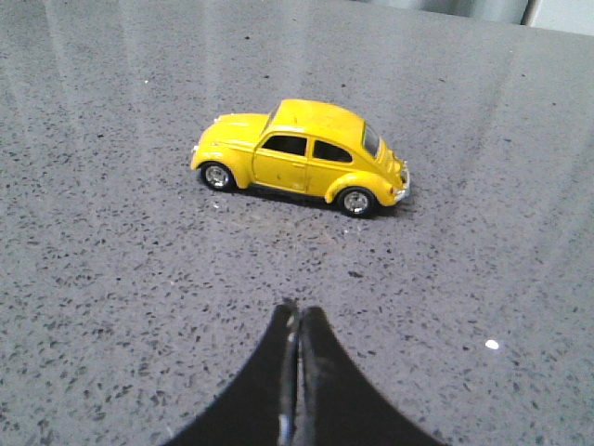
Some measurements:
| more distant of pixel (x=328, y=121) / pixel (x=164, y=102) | Pixel (x=164, y=102) |
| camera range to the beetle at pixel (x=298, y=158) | 21.5 centimetres |
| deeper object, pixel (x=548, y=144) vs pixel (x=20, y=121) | Pixel (x=548, y=144) |
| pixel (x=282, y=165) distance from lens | 21.8 centimetres |
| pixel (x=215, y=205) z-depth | 22.1 centimetres |
